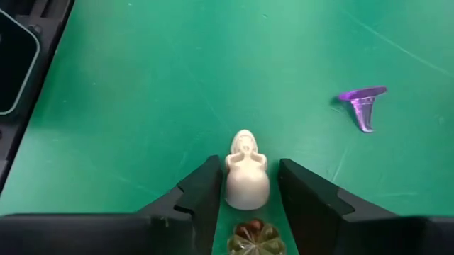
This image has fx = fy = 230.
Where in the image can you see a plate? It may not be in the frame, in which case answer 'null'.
null
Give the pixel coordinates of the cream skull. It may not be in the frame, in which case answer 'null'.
(247, 173)
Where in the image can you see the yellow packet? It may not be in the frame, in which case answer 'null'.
null
